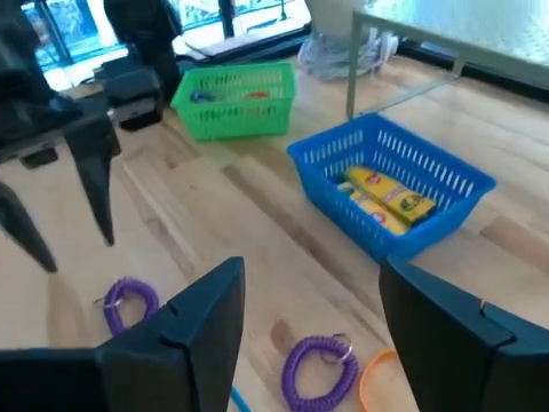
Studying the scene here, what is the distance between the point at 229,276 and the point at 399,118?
458 millimetres

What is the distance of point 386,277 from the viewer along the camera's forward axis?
99 millimetres

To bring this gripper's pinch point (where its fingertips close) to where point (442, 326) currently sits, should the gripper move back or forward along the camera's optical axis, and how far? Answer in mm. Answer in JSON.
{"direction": "back", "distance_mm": 37}

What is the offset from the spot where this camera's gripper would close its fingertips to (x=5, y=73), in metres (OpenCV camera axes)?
(-0.148, -0.084, 0.078)

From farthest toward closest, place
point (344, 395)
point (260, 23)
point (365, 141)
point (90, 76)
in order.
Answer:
point (260, 23), point (90, 76), point (365, 141), point (344, 395)

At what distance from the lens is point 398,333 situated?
0.300ft

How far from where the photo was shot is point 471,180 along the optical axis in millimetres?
311

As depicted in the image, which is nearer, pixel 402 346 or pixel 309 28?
pixel 402 346

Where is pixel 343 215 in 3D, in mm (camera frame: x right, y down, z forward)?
(60, 8, 322)

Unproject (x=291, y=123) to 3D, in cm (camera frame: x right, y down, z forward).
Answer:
(2.3, -11.3, 50.7)

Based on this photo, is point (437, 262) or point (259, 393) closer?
point (259, 393)

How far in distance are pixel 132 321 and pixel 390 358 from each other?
0.198m

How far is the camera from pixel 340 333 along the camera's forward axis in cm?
27.1

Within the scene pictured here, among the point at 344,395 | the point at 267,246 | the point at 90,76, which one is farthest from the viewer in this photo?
the point at 90,76

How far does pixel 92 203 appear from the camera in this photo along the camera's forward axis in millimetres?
238

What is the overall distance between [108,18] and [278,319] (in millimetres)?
472

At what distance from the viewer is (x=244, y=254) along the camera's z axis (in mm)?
338

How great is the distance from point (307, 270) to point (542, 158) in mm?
301

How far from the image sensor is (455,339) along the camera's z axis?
0.067 meters

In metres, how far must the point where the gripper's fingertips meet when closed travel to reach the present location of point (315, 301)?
0.195

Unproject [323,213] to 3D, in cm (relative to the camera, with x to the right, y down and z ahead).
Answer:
(4.8, 0.7, 36.7)

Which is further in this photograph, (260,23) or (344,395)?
(260,23)

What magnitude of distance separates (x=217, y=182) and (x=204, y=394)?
0.364 meters

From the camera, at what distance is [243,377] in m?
0.255

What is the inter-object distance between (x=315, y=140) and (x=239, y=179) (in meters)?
0.102

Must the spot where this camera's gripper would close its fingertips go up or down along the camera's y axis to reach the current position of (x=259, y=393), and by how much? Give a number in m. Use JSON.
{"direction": "down", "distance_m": 0.106}

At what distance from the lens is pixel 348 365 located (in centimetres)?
24.6
